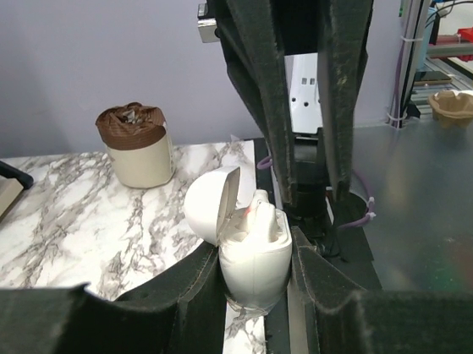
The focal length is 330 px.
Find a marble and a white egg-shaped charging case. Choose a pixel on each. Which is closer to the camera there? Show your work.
Marble: pixel (81, 227), depth ≈ 53.0 cm
White egg-shaped charging case: pixel (252, 236), depth ≈ 11.1 cm
Depths: 11.1 < 53.0
Closer: white egg-shaped charging case
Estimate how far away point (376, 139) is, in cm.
70.5
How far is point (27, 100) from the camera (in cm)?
68.2
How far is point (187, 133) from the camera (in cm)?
75.7
